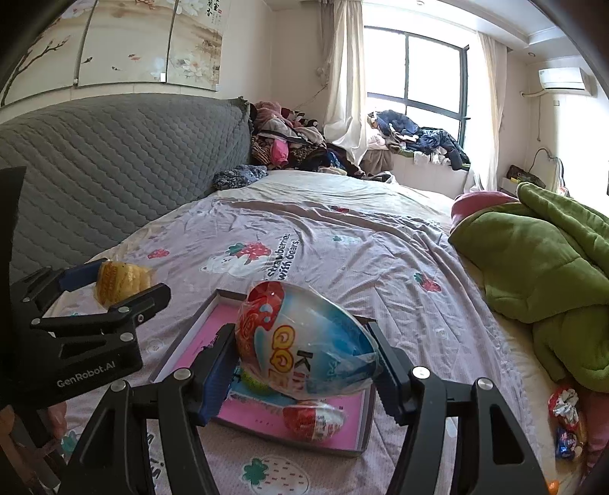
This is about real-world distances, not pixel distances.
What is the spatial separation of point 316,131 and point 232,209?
1464 millimetres

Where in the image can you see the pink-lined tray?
[213,331]

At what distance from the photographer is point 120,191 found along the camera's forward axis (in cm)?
63.8

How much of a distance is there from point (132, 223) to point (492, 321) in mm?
1155

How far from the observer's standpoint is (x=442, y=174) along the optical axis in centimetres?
219.8

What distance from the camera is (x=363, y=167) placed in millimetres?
2291

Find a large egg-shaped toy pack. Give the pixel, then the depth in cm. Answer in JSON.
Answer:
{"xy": [304, 338], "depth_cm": 8.3}

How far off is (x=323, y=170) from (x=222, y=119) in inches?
33.44

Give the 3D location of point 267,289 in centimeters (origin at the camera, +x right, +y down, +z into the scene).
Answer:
(-1.5, 1.0, 10.2)

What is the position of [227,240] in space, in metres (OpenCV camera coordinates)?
(-0.208, -0.071, 0.627)

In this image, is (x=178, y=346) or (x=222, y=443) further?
(x=178, y=346)

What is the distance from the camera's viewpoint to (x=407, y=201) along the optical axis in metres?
1.081

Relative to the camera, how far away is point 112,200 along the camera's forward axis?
60.6 centimetres

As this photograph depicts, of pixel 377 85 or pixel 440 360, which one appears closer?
pixel 440 360

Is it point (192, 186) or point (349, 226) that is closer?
point (349, 226)

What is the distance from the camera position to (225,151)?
126.0 cm

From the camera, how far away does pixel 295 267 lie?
53.7 cm

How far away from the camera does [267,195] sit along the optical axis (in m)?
1.033

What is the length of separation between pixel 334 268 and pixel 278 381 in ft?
1.526
